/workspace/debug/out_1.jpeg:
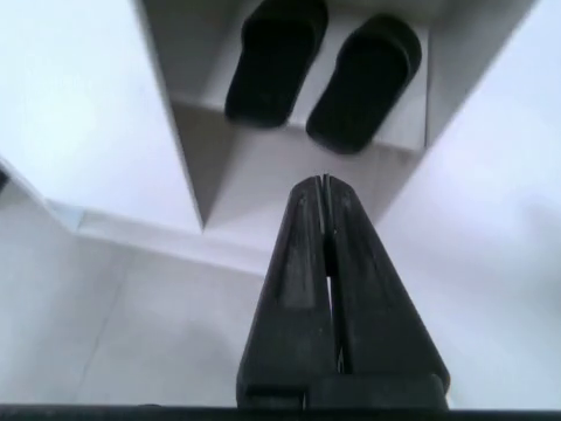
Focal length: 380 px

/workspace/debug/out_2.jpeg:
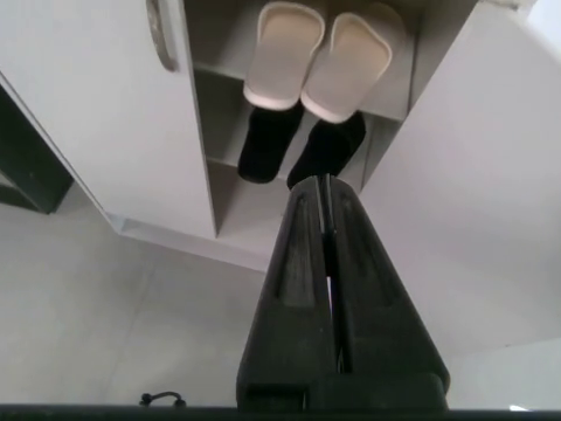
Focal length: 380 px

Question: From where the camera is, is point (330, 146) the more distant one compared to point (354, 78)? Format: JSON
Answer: {"result": true}

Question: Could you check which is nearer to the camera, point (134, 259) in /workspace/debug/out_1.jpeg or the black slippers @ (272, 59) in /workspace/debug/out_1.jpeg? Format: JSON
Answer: {"result": "black slippers @ (272, 59) in /workspace/debug/out_1.jpeg"}

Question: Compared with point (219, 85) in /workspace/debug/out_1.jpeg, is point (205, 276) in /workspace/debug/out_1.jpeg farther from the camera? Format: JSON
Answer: {"result": true}

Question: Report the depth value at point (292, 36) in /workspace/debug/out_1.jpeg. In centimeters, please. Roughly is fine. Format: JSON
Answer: {"result_cm": 50}

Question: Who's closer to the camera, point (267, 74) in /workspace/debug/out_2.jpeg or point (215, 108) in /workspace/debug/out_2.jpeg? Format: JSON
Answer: {"result": "point (267, 74) in /workspace/debug/out_2.jpeg"}

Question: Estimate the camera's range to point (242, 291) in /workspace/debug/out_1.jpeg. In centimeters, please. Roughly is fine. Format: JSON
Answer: {"result_cm": 81}

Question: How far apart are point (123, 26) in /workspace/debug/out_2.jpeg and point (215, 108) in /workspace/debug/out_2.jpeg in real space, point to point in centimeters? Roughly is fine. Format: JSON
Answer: {"result_cm": 38}

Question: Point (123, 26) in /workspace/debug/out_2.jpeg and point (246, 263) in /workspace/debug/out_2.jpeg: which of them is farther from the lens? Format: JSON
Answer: {"result": "point (246, 263) in /workspace/debug/out_2.jpeg"}

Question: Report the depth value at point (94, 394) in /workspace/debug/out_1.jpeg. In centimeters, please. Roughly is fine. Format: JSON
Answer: {"result_cm": 73}

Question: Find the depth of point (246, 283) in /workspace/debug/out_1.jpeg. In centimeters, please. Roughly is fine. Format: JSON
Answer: {"result_cm": 82}

